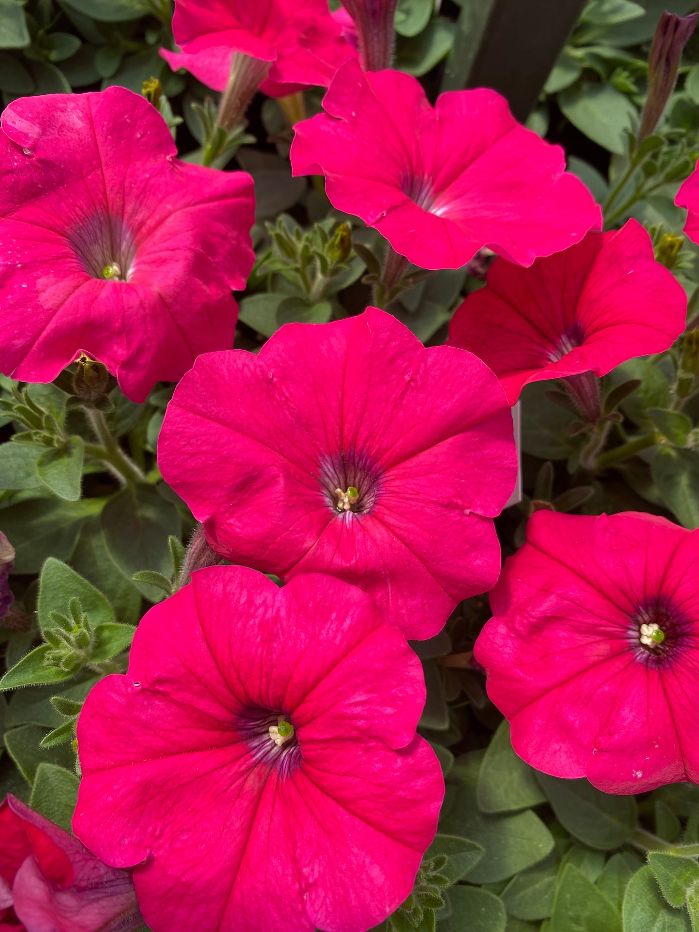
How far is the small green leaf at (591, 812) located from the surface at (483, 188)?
0.144 m
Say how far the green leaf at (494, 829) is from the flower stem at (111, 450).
0.125 m
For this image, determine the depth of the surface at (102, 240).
0.238 m
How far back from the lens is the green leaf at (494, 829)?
0.250 m
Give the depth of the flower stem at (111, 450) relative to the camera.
0.259 m
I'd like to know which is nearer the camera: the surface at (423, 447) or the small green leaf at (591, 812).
The surface at (423, 447)
